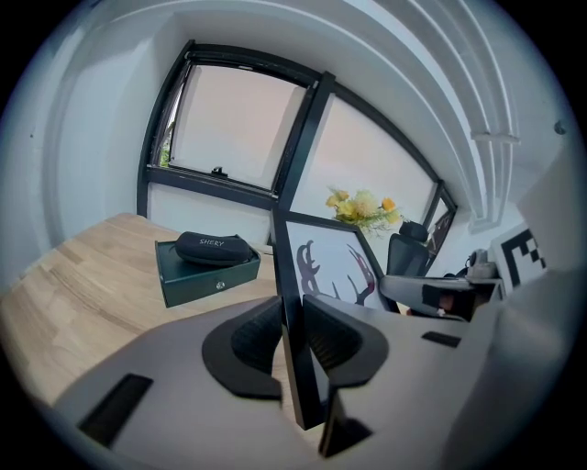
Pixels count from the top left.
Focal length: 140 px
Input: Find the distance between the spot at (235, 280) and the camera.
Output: It's 31.5 cm away.
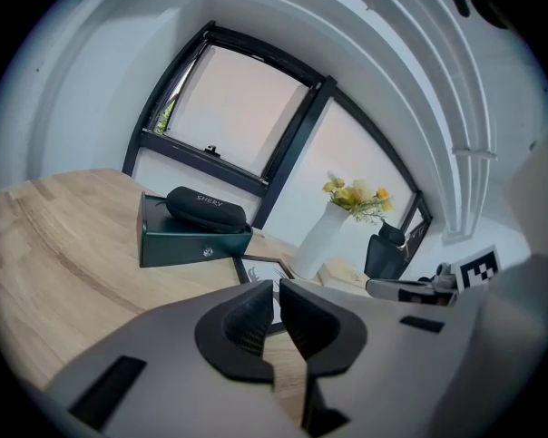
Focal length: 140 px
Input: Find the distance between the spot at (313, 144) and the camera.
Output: It's 83.3 cm away.
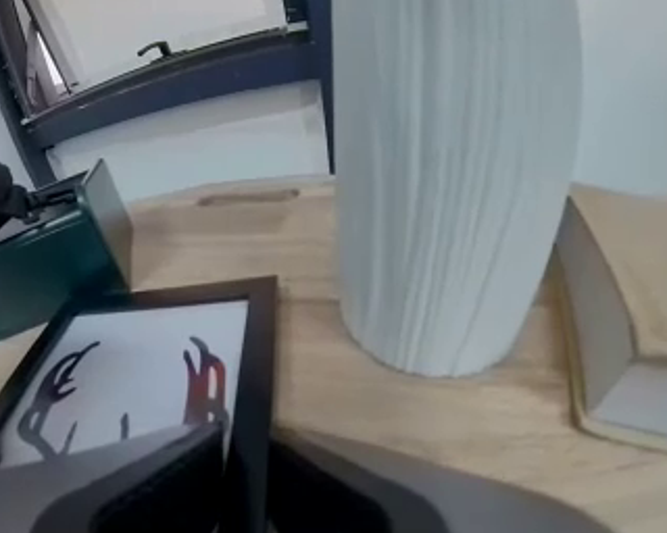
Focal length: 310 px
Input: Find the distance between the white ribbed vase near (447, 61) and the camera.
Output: It's 7.2 cm away.
